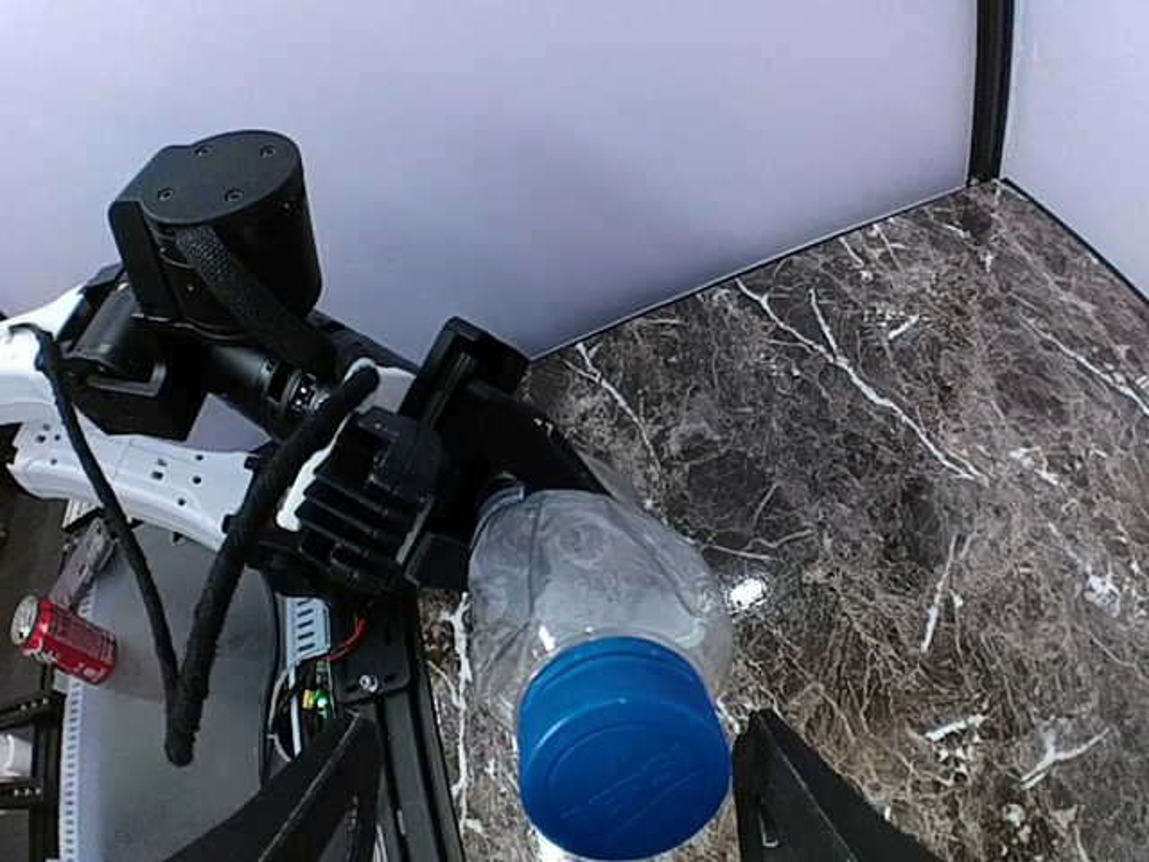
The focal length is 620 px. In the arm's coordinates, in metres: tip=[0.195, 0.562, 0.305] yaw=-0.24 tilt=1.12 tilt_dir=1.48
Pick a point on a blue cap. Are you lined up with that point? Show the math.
Blue cap: at (623, 753)
Where the gripper would land if lowered vertically: (559, 744)
Error right in the picture ≈ 0.016 m
Error up in the picture ≈ -0.005 m
Picture right, in the arm's axes = (cos(yaw), sin(yaw)) = (cos(-0.24), sin(-0.24)) = (0.971, -0.238)
Picture up, in the arm's axes = (-sin(yaw), cos(yaw)) = (0.238, 0.971)
Move = error right * picture right + error up * picture up = 0.016 * (0.971, -0.238) + (-0.005) * (0.238, 0.971) = (0.014, -0.009) m
Target = tip + move = (0.195, 0.562) + (0.014, -0.009) = (0.209, 0.553) m
Distance to move = sqrt(0.014^2 + (-0.009)^2) = 0.017 m
Lined up (within 0.02 m)? 0.017 < 0.02, so yes
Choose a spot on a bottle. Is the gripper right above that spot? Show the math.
Bottle: at (604, 636)
Where the gripper would land if lowered vertically: (559, 744)
Error right in the picture ≈ 0.010 m
Error up in the picture ≈ 0.016 m
Picture right, in the arm's axes = (cos(yaw), sin(yaw)) = (cos(-0.24), sin(-0.24)) = (0.971, -0.238)
Picture up, in the arm's axes = (-sin(yaw), cos(yaw)) = (0.238, 0.971)
Move = error right * picture right + error up * picture up = 0.010 * (0.971, -0.238) + 0.016 * (0.238, 0.971) = (0.014, 0.013) m
Target = tip + move = (0.195, 0.562) + (0.014, 0.013) = (0.209, 0.575) m
Distance to move = sqrt(0.014^2 + 0.013^2) = 0.019 m
Lined up (within 0.02 m)? 0.019 < 0.02, so yes
